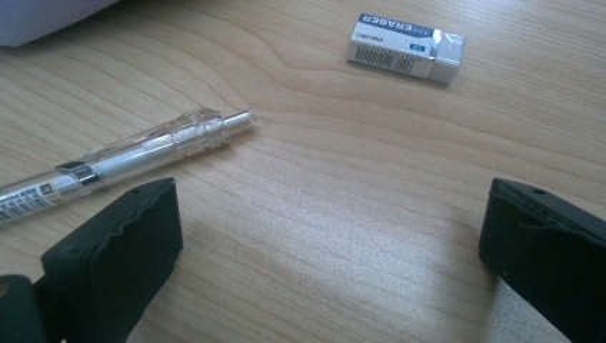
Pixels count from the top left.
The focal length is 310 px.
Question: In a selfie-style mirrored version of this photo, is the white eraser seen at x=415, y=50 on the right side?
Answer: no

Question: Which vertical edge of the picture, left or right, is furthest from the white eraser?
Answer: left

